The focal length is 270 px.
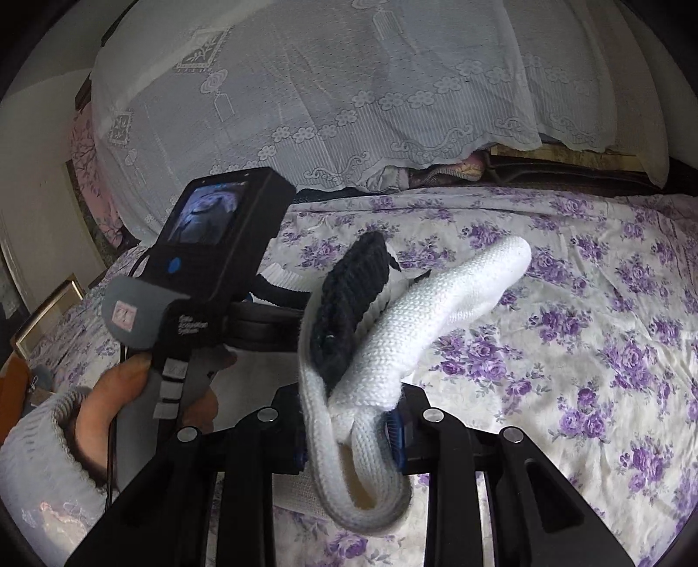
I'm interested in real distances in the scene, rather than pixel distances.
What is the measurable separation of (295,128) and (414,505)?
2.211ft

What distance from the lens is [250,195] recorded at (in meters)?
0.124

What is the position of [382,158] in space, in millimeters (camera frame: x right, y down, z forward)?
(67, -292, 513)

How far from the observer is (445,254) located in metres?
0.329

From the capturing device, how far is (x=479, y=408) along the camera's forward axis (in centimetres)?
15.6

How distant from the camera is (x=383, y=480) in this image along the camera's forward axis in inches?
2.88

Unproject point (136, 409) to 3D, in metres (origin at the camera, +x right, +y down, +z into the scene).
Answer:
(-0.104, 0.055, 0.090)

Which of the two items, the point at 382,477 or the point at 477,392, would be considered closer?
the point at 382,477

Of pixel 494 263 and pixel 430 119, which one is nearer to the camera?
pixel 494 263

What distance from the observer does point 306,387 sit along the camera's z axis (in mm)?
91

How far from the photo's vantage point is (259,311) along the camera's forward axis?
124 millimetres

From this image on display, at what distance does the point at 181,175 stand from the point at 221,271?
79.2 centimetres

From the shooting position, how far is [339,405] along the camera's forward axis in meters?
0.086

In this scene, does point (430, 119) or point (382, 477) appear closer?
point (382, 477)

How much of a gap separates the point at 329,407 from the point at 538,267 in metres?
0.298

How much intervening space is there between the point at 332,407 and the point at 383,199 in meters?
0.399

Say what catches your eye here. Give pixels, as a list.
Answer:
- white lace curtain (349, 87)
- black cuff (350, 312)

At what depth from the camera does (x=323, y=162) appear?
56.6 cm
